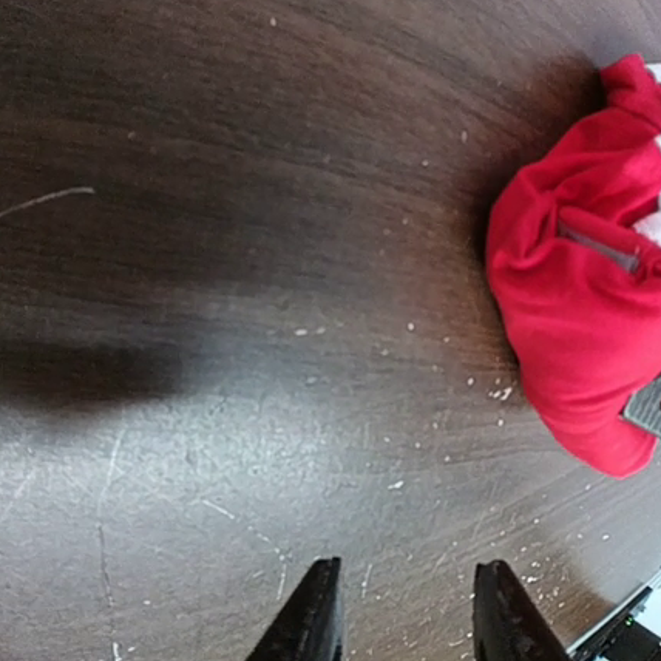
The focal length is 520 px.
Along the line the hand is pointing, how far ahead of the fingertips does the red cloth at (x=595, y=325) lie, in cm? About 5.3 cm, forward only.
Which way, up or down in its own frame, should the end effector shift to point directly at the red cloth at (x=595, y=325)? Move the gripper up.
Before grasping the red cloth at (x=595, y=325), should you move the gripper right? yes
